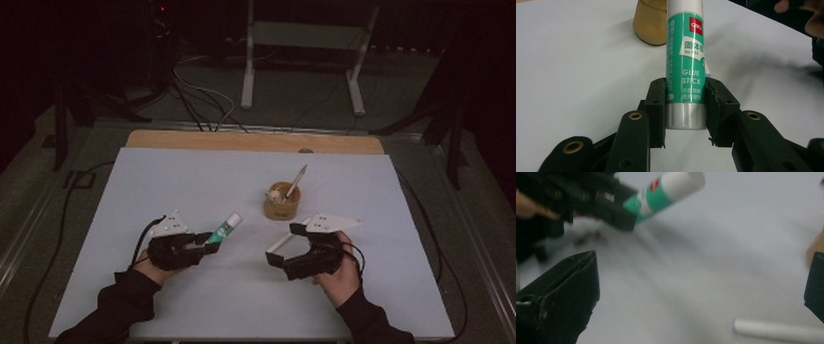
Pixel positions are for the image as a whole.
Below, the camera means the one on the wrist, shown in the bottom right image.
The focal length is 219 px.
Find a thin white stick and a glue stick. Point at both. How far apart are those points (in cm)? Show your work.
Thin white stick: pixel (787, 332), depth: about 17.0 cm
Glue stick: pixel (664, 189), depth: about 16.9 cm
Gap in the image plane: about 14.8 cm
Depth gap = 17.0 - 16.9 = 0.1 cm
Total distance = sqrt(gap in the image plane^2 + depth gap^2) = sqrt(14.8^2 + 0.1^2) = 14.8 cm
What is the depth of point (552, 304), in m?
0.06
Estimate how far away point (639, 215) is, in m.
0.20
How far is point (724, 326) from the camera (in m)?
0.20
